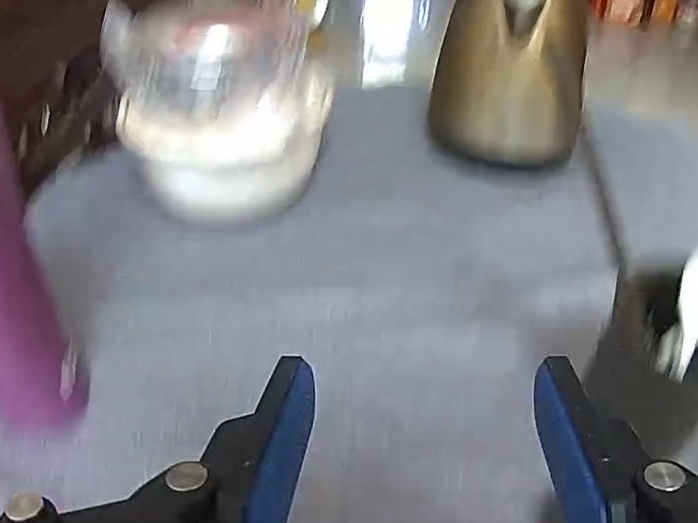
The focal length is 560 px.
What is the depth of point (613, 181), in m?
0.545
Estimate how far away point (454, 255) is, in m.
0.428
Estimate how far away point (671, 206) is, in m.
0.515
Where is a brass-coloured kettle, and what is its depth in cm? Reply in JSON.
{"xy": [514, 47], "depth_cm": 46.4}
